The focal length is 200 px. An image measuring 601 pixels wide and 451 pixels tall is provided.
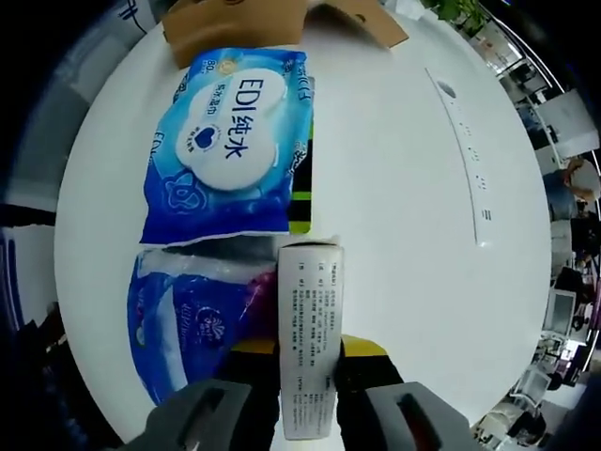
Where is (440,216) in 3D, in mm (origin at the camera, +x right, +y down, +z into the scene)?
(132, -25, 166)

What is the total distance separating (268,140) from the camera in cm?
11.1

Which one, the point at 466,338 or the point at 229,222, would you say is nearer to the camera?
the point at 229,222

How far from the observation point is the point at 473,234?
17.5 cm

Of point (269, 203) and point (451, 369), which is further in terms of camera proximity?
point (451, 369)

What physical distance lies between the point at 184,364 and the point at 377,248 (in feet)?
0.503

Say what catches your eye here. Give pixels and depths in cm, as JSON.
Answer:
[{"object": "long white strip", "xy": [465, 160], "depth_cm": 18.1}, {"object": "narrow white printed carton", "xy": [310, 330], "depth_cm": 8.3}]

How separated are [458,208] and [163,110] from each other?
1.086 ft

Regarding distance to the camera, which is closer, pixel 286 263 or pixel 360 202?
pixel 286 263

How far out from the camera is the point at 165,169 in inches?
3.89

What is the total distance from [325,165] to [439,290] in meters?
0.158

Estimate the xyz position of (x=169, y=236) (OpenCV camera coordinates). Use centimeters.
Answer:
(-8.1, -0.3, 9.5)

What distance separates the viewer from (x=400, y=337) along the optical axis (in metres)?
0.152

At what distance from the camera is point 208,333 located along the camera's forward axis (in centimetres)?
7.9

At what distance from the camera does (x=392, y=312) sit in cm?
15.2

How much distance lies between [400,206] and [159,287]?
0.183 metres

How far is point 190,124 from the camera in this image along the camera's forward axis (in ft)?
0.340

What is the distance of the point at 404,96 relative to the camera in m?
0.171
